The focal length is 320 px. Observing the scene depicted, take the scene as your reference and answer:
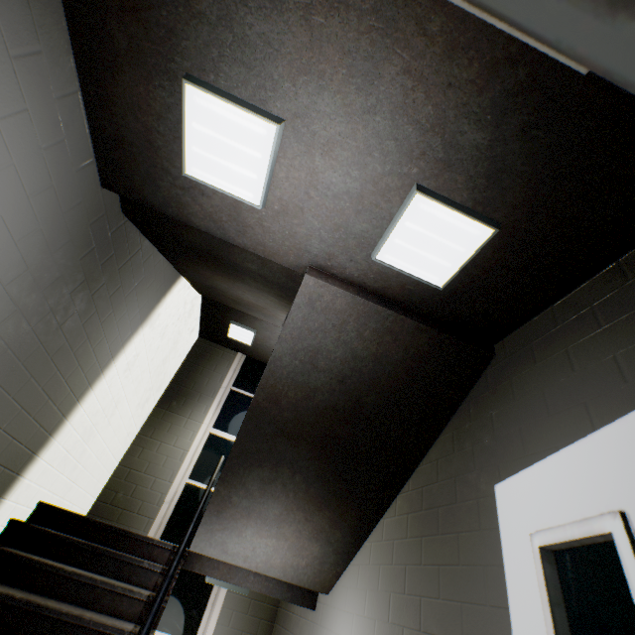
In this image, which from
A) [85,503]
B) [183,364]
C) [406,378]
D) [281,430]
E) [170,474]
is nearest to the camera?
[406,378]

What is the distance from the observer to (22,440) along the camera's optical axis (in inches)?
96.0

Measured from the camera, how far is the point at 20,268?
1806 mm

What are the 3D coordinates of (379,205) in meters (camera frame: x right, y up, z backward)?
(0.35, 0.63, -1.80)

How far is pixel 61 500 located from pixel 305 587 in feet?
9.38

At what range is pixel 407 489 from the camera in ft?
8.83

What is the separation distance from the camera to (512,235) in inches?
68.7

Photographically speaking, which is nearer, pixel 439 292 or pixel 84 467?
pixel 439 292

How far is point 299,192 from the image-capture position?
1.86 meters

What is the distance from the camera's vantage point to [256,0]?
4.24ft

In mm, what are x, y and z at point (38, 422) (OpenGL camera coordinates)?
(-2235, -838, -2541)

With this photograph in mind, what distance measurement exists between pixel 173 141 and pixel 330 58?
99cm

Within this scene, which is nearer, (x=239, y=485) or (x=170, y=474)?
(x=239, y=485)

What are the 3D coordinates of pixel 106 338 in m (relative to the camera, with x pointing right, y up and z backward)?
(-2.02, -0.20, -3.05)

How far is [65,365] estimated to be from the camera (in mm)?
2594

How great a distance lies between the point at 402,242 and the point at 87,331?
104 inches

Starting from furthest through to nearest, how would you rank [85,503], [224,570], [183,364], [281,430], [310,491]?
[183,364] > [85,503] > [224,570] > [310,491] > [281,430]

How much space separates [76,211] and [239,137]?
4.04 feet

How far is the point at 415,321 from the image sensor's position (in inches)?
88.8

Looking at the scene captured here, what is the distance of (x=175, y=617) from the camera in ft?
14.1

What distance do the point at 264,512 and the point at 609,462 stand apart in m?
2.92

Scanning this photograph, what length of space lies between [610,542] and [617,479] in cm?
14

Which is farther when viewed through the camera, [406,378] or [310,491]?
[310,491]
